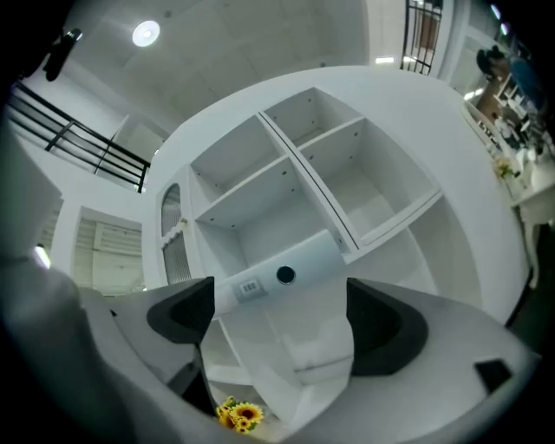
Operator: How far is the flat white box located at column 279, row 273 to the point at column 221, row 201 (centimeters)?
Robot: 32.4 centimeters.
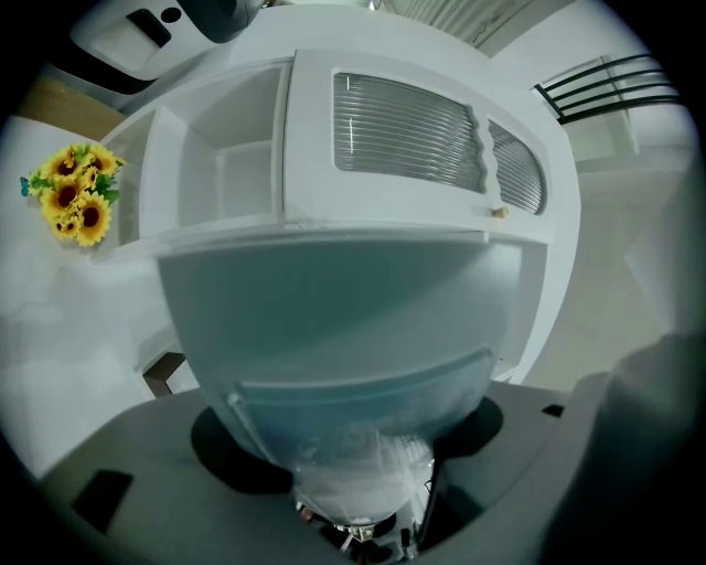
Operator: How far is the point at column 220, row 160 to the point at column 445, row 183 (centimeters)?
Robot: 55.4 centimeters.
